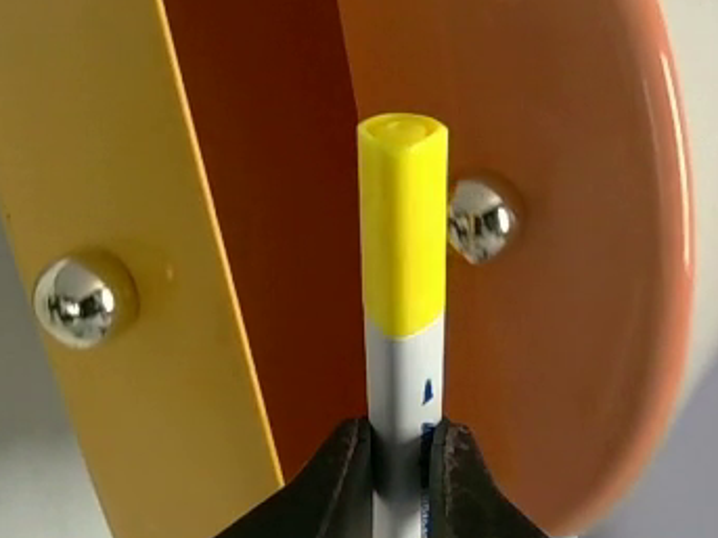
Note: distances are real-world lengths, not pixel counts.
The point at 174,168 is how far from the point at 70,95?
A straight line from the point at 70,95 to the point at 174,168 would be 0.032 metres long.
From this vantage point, how far off is the point at 624,289?
Relative to the camera, the point at 624,289 sits at a depth of 0.187 metres.
camera to the point at 492,256 distance pls
The distance from the camera to the point at 492,256 is 0.200 metres.
Range to the point at 585,61?
The estimated depth of the point at 585,61 from the camera is 0.179 metres.
Compute the depth of the point at 637,342 in camera coordinates.
The point at 637,342 appears at a camera distance of 0.189 metres.
From this vantage point, how far off is the point at 398,143?
The estimated depth of the point at 398,143 from the camera is 0.112 metres.
